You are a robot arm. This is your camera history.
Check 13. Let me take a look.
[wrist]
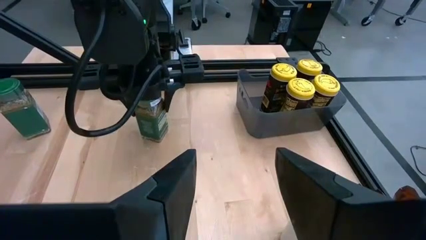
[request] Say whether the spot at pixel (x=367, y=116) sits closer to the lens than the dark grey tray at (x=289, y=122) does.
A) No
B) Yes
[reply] A
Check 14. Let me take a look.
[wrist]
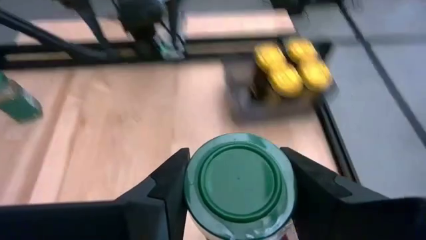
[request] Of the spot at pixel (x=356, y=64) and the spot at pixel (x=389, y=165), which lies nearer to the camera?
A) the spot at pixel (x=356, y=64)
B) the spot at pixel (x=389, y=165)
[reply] B
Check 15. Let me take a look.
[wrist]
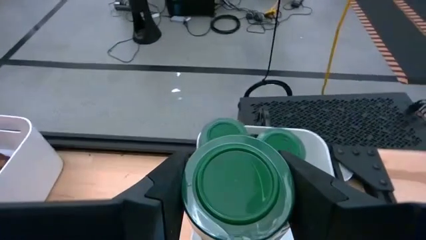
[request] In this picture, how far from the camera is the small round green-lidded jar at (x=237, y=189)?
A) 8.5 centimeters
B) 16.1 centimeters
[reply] A
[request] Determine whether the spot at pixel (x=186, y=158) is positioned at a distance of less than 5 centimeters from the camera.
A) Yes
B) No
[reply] B
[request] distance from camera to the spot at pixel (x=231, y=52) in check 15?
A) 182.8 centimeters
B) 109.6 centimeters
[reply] A
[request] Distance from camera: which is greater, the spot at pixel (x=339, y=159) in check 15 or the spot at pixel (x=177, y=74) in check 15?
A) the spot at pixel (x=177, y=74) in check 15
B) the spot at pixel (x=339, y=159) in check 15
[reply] A
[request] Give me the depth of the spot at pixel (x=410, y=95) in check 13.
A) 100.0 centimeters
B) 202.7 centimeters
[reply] B
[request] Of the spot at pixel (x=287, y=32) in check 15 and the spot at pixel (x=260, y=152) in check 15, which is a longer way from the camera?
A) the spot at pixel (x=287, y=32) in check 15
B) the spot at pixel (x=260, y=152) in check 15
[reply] A
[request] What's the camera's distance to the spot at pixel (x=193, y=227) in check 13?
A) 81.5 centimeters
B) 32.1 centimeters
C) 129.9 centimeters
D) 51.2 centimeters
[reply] B
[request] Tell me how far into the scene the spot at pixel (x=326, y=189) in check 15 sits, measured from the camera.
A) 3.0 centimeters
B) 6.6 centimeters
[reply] B
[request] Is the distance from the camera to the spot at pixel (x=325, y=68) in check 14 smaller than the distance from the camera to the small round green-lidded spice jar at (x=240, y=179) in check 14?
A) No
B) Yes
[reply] A
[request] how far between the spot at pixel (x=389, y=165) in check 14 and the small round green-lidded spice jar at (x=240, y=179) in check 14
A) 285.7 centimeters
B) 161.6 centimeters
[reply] B
